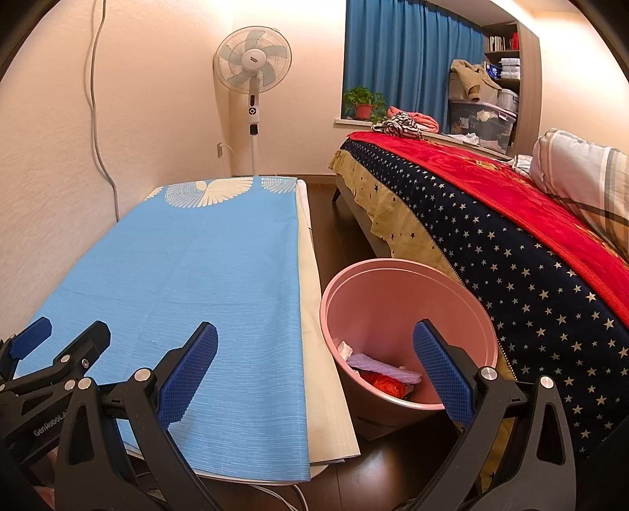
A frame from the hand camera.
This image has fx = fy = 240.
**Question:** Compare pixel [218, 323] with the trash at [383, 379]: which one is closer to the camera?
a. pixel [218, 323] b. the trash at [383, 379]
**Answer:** a

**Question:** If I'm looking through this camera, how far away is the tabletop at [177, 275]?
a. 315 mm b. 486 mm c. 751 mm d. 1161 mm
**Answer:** a

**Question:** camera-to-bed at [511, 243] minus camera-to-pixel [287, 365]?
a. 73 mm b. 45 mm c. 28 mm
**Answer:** b

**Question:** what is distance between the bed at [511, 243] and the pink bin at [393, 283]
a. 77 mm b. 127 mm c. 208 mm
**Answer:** c

